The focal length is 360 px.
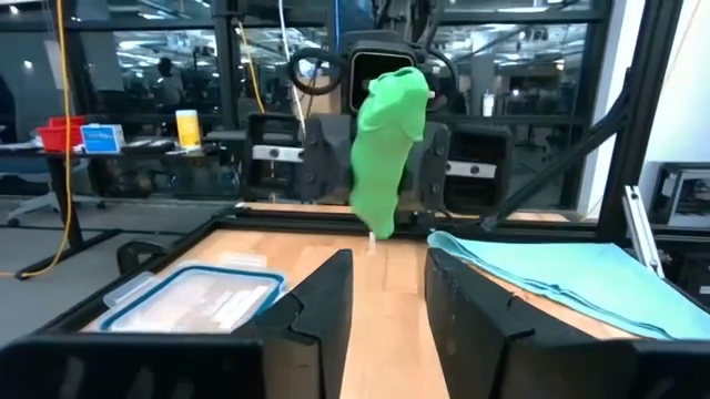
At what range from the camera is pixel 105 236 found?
9.104 ft

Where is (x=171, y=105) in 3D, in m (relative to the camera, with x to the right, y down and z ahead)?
(-1.775, -0.924, 3.387)

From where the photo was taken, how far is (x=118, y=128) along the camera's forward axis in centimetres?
195.5

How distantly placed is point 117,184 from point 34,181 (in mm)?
631

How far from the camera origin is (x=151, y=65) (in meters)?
3.34

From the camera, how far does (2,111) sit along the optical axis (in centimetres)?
321.1

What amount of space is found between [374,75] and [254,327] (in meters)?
0.22

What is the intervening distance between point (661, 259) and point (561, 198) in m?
3.10

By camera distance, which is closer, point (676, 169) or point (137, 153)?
point (137, 153)

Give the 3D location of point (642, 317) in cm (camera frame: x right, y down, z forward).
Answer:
(33.1, 13.3, 41.4)

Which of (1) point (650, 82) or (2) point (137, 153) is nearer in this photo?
(1) point (650, 82)

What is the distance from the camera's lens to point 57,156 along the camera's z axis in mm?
1984

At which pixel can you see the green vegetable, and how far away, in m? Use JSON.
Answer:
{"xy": [388, 145], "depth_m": 0.149}

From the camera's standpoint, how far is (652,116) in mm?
547

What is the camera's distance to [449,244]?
1.962 ft

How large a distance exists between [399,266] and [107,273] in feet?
7.81

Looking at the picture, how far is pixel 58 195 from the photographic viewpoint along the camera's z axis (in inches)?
91.05

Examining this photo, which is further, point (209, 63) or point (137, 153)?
point (209, 63)
